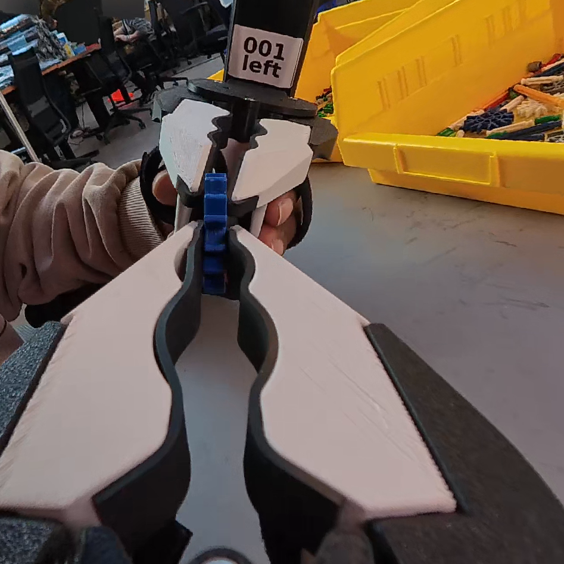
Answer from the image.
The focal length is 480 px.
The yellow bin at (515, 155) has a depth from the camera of 29.7 centimeters.
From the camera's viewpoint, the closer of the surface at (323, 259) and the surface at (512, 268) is the surface at (512, 268).
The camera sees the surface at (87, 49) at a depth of 407.1 centimeters.
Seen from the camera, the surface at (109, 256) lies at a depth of 38.4 centimeters.
